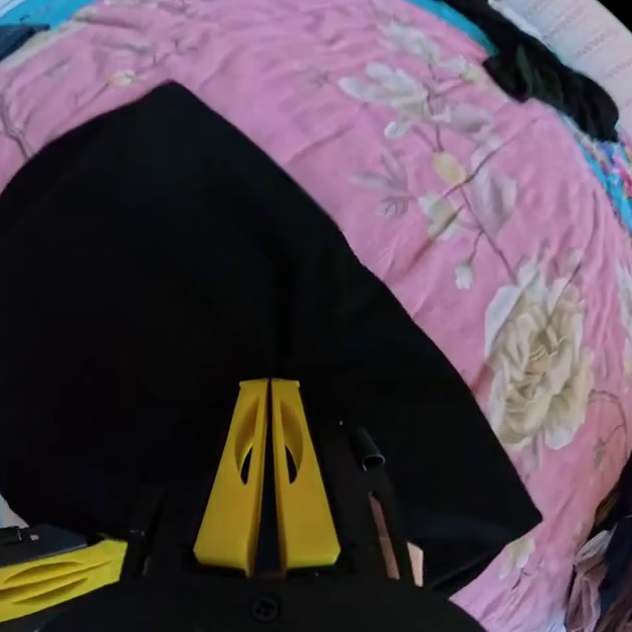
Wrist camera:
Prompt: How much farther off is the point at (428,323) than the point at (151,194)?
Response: About 3.6 cm.

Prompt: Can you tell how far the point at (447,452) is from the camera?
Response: About 16.0 cm.

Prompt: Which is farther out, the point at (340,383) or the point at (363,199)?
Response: The point at (363,199).

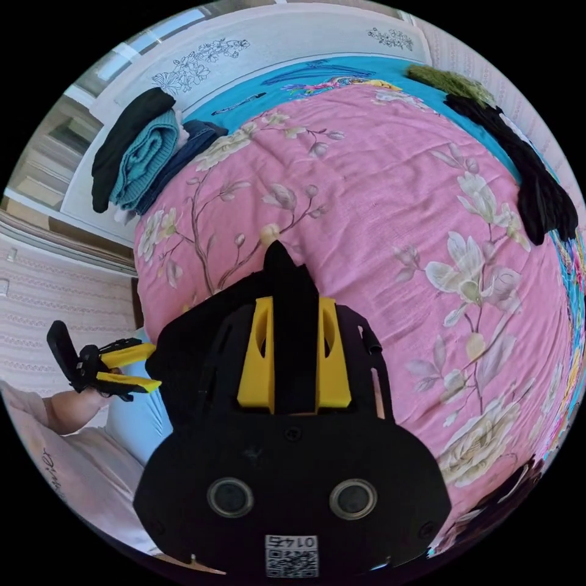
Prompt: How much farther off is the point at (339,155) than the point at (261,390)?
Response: About 11.6 cm.

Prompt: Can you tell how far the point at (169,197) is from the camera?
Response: About 25.3 cm.

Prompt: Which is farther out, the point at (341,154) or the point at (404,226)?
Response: The point at (341,154).

